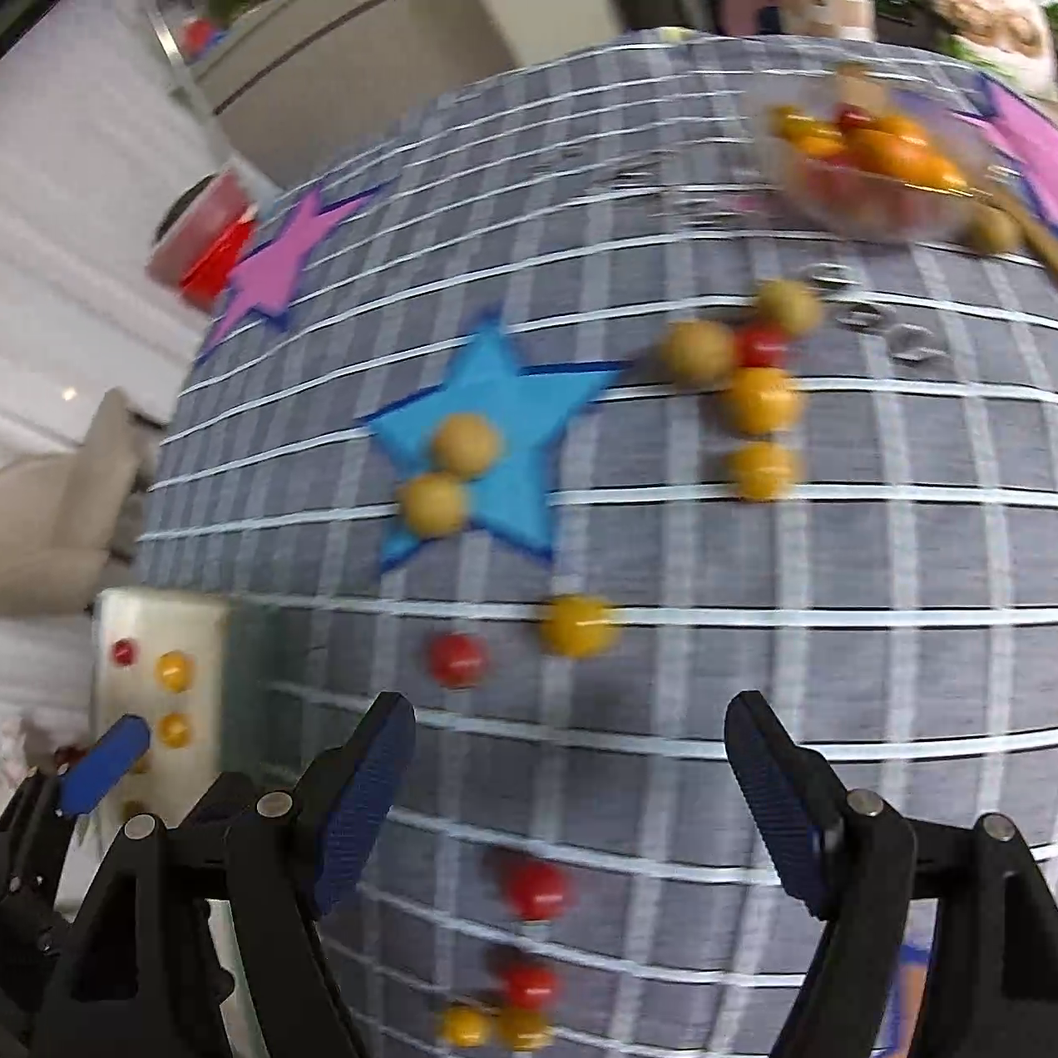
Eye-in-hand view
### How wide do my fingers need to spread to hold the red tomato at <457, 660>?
2.1 cm

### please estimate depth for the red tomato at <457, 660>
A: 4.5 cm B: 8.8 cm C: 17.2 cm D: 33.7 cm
C

